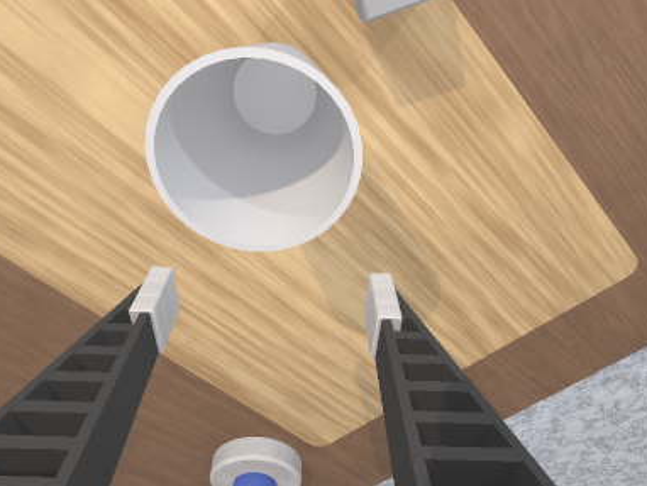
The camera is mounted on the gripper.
Operator: Does pixel [390, 259] appear deeper in the image than the cup at pixel [254, 148]? Yes or no?
Robot: yes
Operator: Does pixel [471, 176] lie farther from the camera than pixel [612, 368]? Yes or no?
Robot: no
Operator: Is the distance from the camera to pixel [309, 95] greater than the distance to pixel [315, 200]? Yes or no?
Robot: yes
Operator: How far is pixel [612, 368] from the cup at pixel [254, 148]? Tell me briefly.
Robot: approx 190.0 cm
Operator: Which is nearest the camera out of pixel [116, 114] and pixel [542, 212]? Tell me briefly.
Robot: I'd say pixel [116, 114].
Operator: Can you measure pixel [315, 200] to pixel [309, 95]? Tell me briefly.
Robot: Approximately 8.6 cm.
